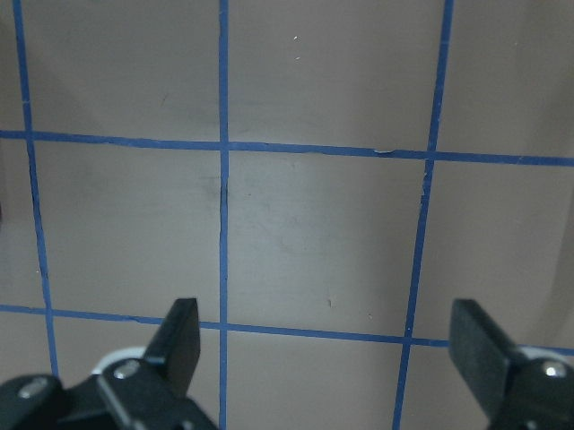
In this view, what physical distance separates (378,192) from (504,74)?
18.5cm

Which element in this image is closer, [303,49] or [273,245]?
[303,49]

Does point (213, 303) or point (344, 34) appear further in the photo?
point (213, 303)

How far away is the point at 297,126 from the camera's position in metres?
0.480

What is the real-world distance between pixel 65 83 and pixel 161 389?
507mm

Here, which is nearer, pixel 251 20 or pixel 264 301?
pixel 251 20

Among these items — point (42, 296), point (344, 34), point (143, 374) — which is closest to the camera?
point (143, 374)

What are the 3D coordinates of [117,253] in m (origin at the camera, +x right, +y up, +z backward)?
(-0.221, -0.050, -0.527)

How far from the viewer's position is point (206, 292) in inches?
20.84

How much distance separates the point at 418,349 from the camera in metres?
0.518

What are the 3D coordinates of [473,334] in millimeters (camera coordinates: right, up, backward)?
(53, -35, -120)

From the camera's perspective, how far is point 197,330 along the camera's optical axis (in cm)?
13.7

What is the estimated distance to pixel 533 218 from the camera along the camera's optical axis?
1.564 ft

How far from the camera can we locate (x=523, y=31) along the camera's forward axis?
44.2 centimetres

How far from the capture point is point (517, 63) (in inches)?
17.68

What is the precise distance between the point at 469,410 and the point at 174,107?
0.520 metres

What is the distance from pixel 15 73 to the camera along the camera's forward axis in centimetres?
49.5

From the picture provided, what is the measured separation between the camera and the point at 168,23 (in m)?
0.470

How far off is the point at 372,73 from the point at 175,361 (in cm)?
42.1

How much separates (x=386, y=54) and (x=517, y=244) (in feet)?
0.873

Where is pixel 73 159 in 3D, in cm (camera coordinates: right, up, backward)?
(-26.7, 6.8, -50.8)

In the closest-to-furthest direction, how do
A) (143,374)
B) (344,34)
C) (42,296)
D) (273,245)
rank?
(143,374)
(344,34)
(273,245)
(42,296)

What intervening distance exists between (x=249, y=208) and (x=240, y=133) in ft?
0.293
